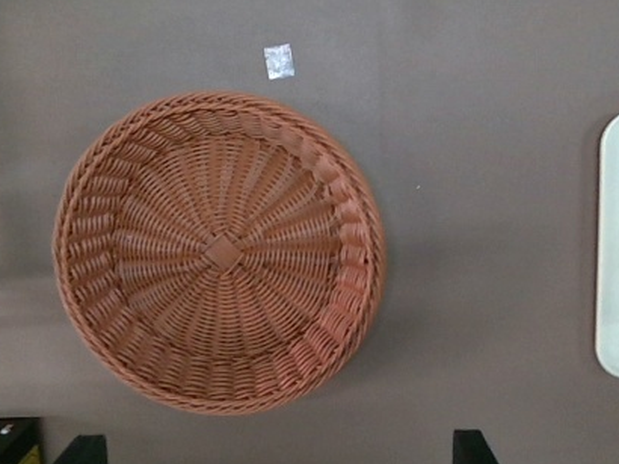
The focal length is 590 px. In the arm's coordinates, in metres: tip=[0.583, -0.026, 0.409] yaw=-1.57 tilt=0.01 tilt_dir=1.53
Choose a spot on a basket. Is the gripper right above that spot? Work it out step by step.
Basket: at (219, 253)
Going straight down, the gripper lands at: (307, 212)
Error right in the picture ≈ -0.085 m
Error up in the picture ≈ -0.038 m
Picture right, in the arm's axes = (cos(yaw), sin(yaw)) = (cos(-1.57), sin(-1.57)) = (0.001, -1.000)
Picture up, in the arm's axes = (-sin(yaw), cos(yaw)) = (1.000, 0.001)
Move = error right × picture right + error up × picture up = -0.085 × (0.001, -1.000) + (-0.038) × (1.000, 0.001) = (-0.038, 0.085) m
New position = tip + move = (0.583, -0.026) + (-0.038, 0.085) = (0.545, 0.059) m
Length of the move = √((-0.038)² + 0.085²) = 0.093 m
Lined up (within 0.02 m)? 0.093 ≥ 0.02, so no
